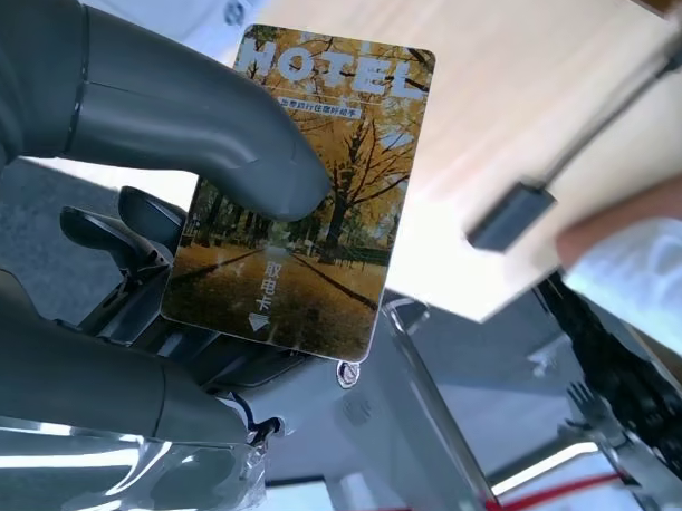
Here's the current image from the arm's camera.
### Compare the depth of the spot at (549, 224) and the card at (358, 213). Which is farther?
The spot at (549, 224)

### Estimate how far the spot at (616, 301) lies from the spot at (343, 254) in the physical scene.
463 mm

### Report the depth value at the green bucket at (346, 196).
No green bucket in this image

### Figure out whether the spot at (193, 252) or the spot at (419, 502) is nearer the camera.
The spot at (193, 252)

